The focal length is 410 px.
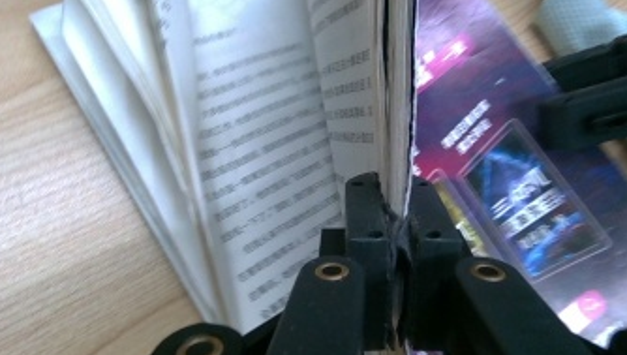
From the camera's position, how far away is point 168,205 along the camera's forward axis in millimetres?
142

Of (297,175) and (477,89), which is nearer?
(297,175)

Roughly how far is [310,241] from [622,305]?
0.151 metres

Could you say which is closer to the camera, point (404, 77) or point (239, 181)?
point (404, 77)

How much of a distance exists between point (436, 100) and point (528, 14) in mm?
128

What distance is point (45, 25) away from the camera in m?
0.150

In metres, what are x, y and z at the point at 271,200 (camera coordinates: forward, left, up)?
(0.154, 0.015, -0.009)

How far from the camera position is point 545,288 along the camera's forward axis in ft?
0.566

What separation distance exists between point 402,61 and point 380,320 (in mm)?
53

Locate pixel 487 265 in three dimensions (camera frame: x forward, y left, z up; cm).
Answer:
(7.2, -3.2, -1.6)

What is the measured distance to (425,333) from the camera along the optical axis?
8.0 centimetres

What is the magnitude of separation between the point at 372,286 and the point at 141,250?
0.086 m

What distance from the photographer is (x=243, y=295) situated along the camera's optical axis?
13.9 centimetres

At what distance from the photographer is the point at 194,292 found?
0.135 metres

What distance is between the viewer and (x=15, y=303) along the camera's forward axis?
4.72 inches

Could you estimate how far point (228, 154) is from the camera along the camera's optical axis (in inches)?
6.10

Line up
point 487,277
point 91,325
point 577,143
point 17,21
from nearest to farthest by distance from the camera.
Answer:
1. point 487,277
2. point 91,325
3. point 17,21
4. point 577,143

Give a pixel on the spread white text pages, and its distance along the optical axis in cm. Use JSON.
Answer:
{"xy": [258, 128], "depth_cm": 16.3}
